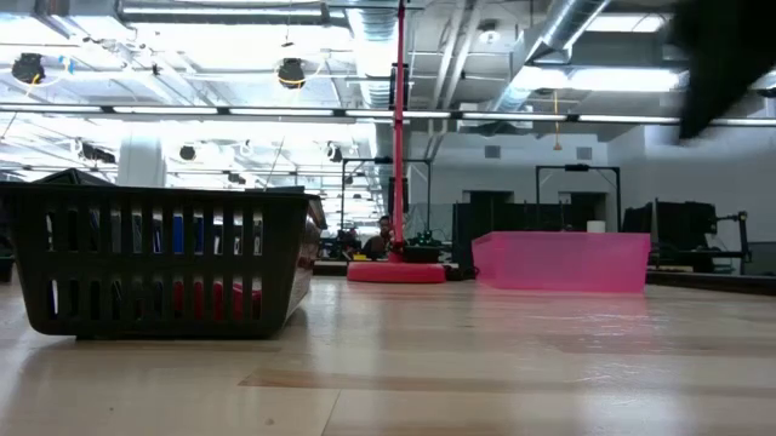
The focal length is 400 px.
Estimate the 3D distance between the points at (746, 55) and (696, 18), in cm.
7.3
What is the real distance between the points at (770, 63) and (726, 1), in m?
0.033
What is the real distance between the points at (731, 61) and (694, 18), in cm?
7.3
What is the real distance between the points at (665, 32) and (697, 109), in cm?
9.1
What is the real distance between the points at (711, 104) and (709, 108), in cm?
0.2
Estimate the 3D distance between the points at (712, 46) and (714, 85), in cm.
1.8
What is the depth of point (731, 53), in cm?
18.0
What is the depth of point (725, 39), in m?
0.180
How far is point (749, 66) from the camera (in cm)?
17.8
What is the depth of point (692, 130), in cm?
19.6
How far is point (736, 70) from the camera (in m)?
0.181
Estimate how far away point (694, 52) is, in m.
0.230
